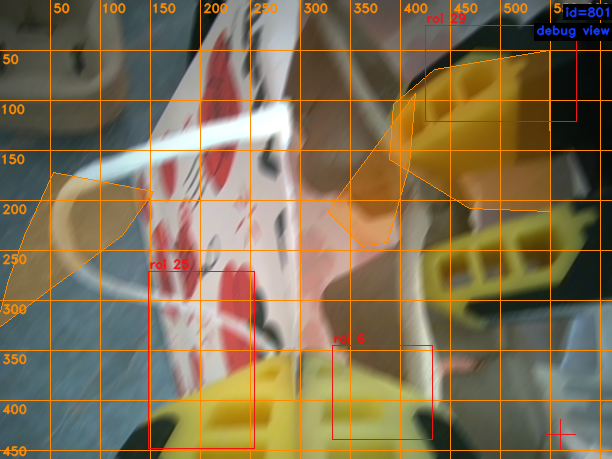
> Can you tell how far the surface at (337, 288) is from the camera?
Maybe 0.135 m.
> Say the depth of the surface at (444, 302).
That's 0.115 m.
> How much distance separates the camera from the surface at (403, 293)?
Estimated at 0.090 m.
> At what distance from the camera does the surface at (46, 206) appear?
Roughly 0.292 m from the viewpoint.
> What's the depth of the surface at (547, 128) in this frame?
0.130 m from the camera.
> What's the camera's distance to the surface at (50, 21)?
The depth is 0.269 m.
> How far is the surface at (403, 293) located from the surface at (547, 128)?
It comes to 0.089 m.
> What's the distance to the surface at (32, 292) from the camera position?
Estimated at 0.279 m.
